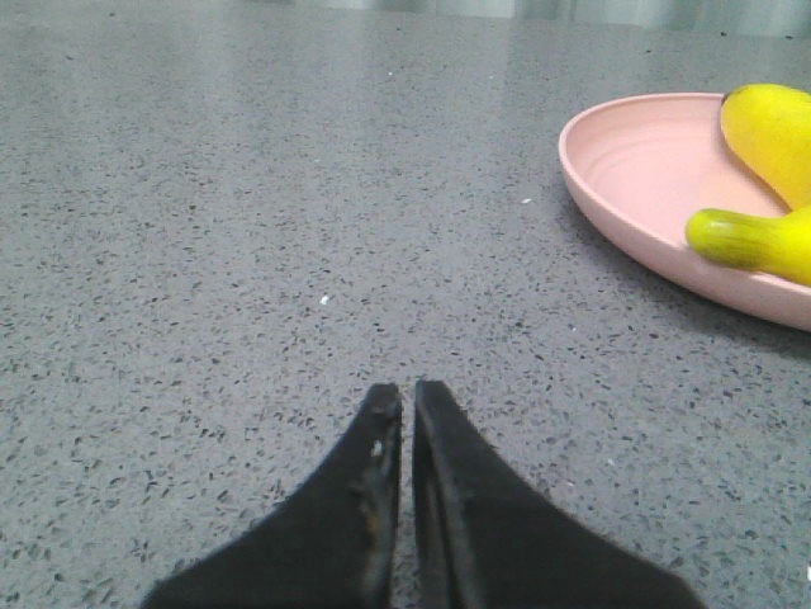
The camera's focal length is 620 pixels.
**Could you tell me the side and height adjustment to line the gripper up with the banana at [760, 242]?
(A) 10.8 cm right, 1.5 cm up
(B) 10.8 cm left, 1.5 cm up**
A

**Could you tell me the side and height adjustment to line the gripper up with the plate at [634, 166]?
(A) 11.6 cm right, 1.5 cm up
(B) 11.6 cm left, 1.5 cm up**
A

**tcp to the plate at [634, 166] along the approach axis, how far
(A) 21.1 cm
(B) 216.6 cm
(C) 45.9 cm
(D) 99.7 cm**
A

